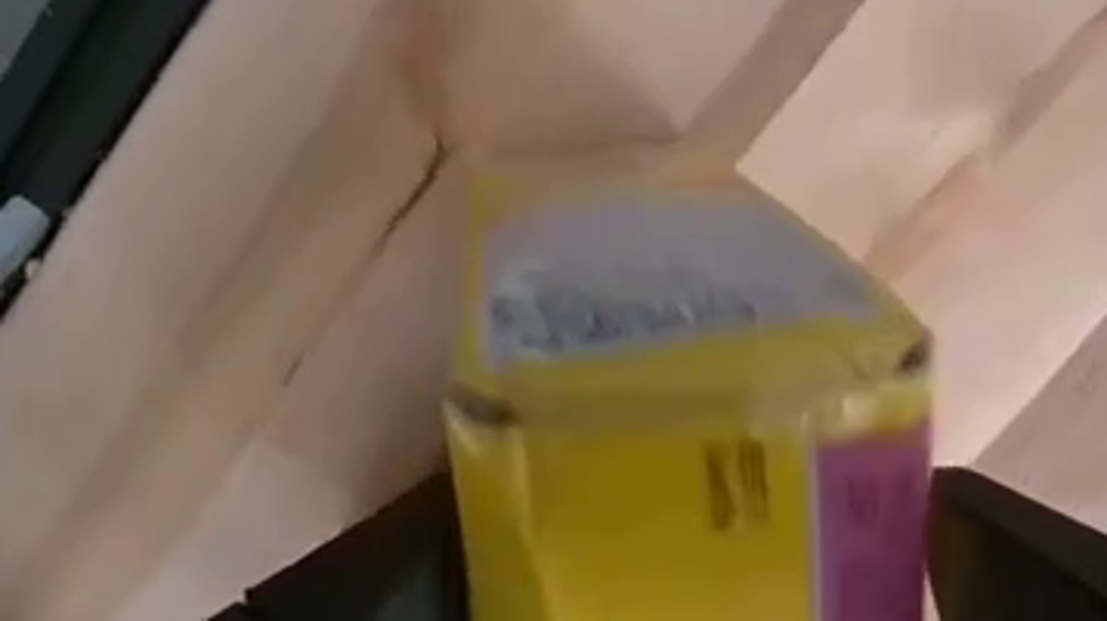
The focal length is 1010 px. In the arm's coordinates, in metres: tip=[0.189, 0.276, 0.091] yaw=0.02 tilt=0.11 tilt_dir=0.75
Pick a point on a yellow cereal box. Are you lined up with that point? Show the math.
Yellow cereal box: pixel (688, 554)
Going straight down, the gripper lands at: (718, 510)
Gap right in the image ≈ -0.007 m
Gap up in the image ≈ 0.008 m (measured parallel to the ground, though from here the point appears below the landing spot)
Image right, in the arm's axes = (cos(yaw), sin(yaw)) = (cos(0.02), sin(0.02)) = (1.000, 0.020)
Image up, in the arm's axes = (-sin(yaw), cos(yaw)) = (-0.020, 1.000)
Move = gap right × image right + gap up × image up = -0.007 × (1.000, 0.020) + 0.008 × (-0.020, 1.000) = (-0.007, 0.008) m
Target = tip + move = (0.189, 0.276) + (-0.007, 0.008) = (0.182, 0.284) m
Distance to move = √((-0.007)² + 0.008²) = 0.011 m
Lined up (within 0.02 m)? 0.011 < 0.02, so yes
